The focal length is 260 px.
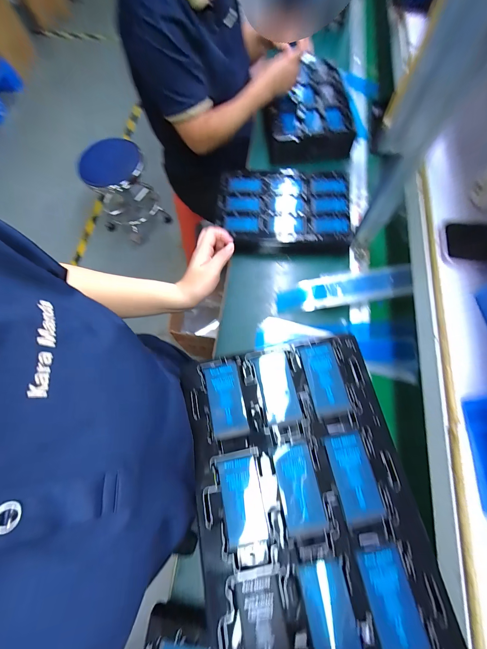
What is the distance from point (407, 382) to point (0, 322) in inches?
24.71

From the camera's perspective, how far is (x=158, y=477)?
8.35 inches

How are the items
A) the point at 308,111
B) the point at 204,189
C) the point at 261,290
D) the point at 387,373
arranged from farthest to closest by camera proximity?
the point at 204,189 > the point at 308,111 > the point at 261,290 > the point at 387,373

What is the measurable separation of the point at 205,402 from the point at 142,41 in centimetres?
79.0

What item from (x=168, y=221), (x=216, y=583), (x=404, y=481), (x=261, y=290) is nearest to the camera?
(x=216, y=583)

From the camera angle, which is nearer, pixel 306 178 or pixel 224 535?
pixel 224 535

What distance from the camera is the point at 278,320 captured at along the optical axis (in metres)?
0.595

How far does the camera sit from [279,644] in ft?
0.814

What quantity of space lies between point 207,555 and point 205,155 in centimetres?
91.8

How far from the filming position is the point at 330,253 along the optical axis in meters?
0.639

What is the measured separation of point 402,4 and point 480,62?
0.488 meters

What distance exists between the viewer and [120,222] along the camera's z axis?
1.494 m

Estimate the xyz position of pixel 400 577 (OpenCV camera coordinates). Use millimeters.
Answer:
(154, 246, 255)

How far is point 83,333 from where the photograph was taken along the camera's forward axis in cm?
19.6

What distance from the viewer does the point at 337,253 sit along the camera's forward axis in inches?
25.12

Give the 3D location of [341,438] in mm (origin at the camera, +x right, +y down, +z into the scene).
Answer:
(113, 130, 301)

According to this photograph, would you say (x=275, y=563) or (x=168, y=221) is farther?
(x=168, y=221)

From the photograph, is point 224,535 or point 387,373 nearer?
point 224,535

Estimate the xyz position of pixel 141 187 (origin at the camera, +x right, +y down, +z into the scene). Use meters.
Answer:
(-0.593, -0.800, 1.529)

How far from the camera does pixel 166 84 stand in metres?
0.622

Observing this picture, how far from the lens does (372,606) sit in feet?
0.819

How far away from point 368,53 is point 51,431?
60.86 inches

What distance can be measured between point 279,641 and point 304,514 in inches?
4.26
